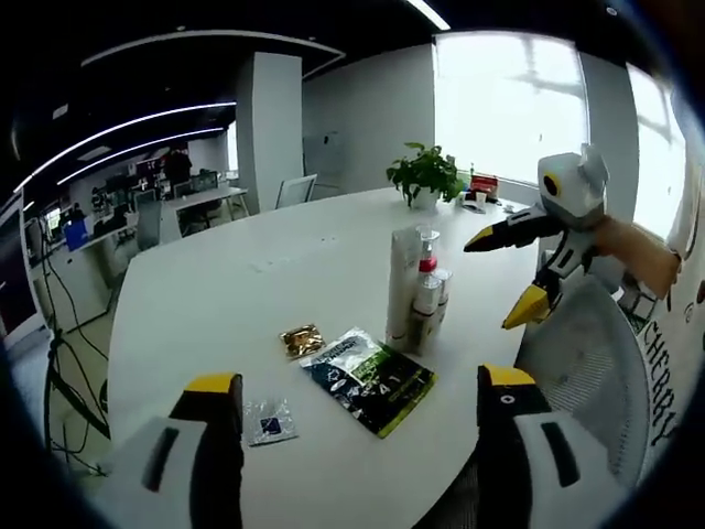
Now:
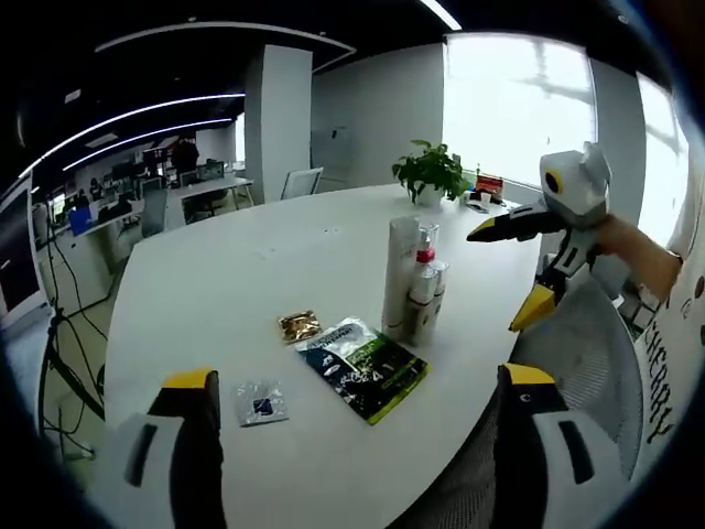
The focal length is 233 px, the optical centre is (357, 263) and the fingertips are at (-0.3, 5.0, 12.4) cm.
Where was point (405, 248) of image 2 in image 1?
[408, 259]
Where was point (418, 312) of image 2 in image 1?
[422, 323]
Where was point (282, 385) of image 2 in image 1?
[289, 402]
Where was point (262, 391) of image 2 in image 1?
[268, 410]
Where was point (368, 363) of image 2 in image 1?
[374, 376]
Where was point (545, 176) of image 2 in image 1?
[544, 180]
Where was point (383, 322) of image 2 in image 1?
[388, 333]
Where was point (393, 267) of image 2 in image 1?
[397, 278]
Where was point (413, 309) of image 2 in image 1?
[417, 319]
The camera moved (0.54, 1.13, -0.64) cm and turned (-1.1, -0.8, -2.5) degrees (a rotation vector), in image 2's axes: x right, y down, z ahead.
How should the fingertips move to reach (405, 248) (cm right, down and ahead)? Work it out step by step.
In image 1: (408, 259)
Lens distortion: small
Corrected for the turn = (408, 259) rotated by (1.1, 0.8, 2.5) degrees = (412, 257)
Shift in y = 257 − 248 = 9 px, too small to triangulate
Depth by eye ≈ 26.9 cm
Right of the camera ≈ 5.7 cm
Down from the camera ≈ -1.8 cm
From the fingertips = (right, down, depth) − fingertips = (5.7, -1.8, 26.9) − (-0.3, 5.0, 12.4) = (6.0, -6.8, 14.5) cm
If I closed now, would that point be between the fingertips? no
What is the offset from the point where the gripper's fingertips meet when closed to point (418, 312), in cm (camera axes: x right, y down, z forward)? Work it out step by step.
In image 1: (422, 323)
Lens distortion: small
Corrected for the turn = (422, 323) rotated by (1.1, 0.8, 2.5) degrees = (423, 321)
Shift in y = 321 − 312 = 9 px, too small to triangulate
Depth by eye ≈ 29.3 cm
Right of the camera ≈ 7.9 cm
Down from the camera ≈ 6.4 cm
From the fingertips = (right, down, depth) − fingertips = (7.9, 6.4, 29.3) − (-0.3, 5.0, 12.4) = (8.2, 1.4, 16.9) cm
If I closed now, would that point be between the fingertips? no
